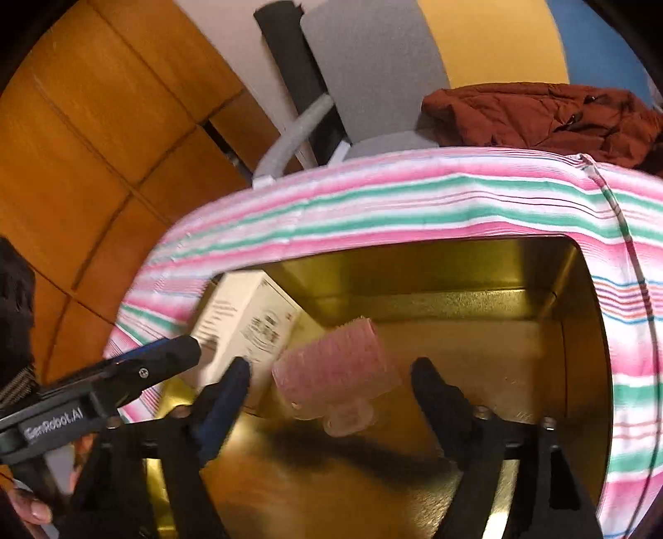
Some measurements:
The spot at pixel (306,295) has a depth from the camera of 0.201 metres.
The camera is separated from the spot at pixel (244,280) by 0.184 metres.
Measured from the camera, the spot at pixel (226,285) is 0.191 metres away.
